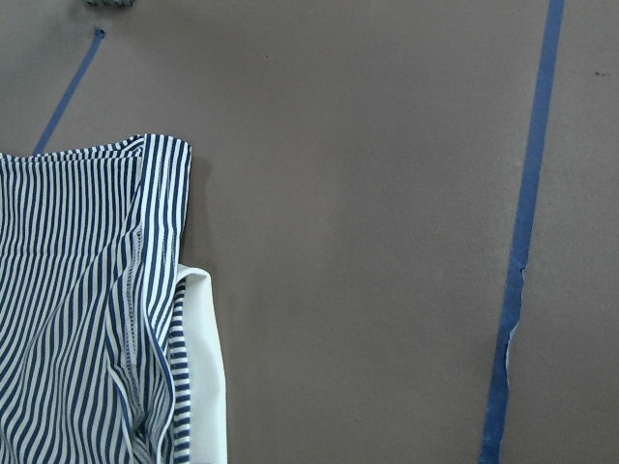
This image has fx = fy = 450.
depth of the collar seen at column 204, row 367
(Unit: millimetres)
280
In this image, which is closer: point column 182, row 182 or point column 173, row 321?
point column 173, row 321
What is the depth value of point column 493, row 202, in millimetres?
284
Compute the depth of point column 15, row 264 in camera coordinates. (Unit: millimetres)
353
How far from the camera would you say point column 577, row 30 is, in millimetres?
317
Report the depth value at point column 309, row 99. (Unit: millimetres)
351
Tell me the distance from the viewpoint to point column 97, row 320. (Unit: millimetres)
313
